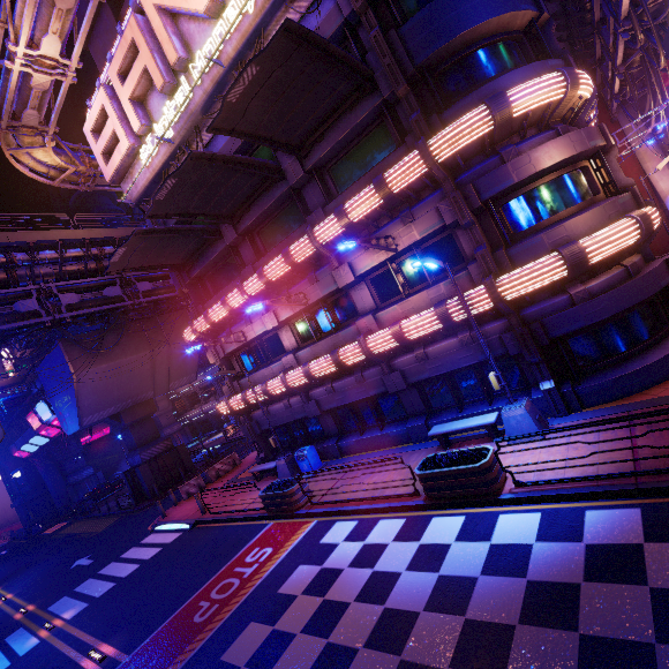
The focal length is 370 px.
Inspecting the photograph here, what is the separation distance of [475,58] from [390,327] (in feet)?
29.6

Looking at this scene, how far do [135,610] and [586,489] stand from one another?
1445 centimetres

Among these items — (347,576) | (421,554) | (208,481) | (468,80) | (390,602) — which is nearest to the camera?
(390,602)

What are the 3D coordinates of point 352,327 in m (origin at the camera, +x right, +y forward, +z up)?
(0.77, 15.30, 0.34)

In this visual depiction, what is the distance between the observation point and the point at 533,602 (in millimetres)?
6185

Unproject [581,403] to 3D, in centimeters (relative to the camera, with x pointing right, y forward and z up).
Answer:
(752, 1102, -207)

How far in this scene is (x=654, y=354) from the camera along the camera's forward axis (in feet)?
34.6

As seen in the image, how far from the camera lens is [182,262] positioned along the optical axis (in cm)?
2034

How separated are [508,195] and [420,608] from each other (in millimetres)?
11058

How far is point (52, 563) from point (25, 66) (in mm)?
29543

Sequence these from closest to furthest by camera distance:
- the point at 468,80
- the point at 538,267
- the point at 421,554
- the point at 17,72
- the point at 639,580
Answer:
1. the point at 639,580
2. the point at 421,554
3. the point at 538,267
4. the point at 468,80
5. the point at 17,72

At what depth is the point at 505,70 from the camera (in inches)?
432

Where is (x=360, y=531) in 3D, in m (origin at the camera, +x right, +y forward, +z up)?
(0.78, 10.96, -5.71)

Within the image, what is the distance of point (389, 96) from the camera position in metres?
11.8

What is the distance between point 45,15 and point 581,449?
90.3ft

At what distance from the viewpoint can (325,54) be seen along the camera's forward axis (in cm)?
1035

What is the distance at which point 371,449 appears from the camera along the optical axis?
16471mm

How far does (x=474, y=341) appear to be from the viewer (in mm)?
12430

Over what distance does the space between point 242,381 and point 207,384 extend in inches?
1518

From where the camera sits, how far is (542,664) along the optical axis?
5.24 meters

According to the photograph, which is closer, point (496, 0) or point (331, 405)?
point (496, 0)

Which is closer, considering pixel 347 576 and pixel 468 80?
pixel 347 576

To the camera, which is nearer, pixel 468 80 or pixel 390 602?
pixel 390 602
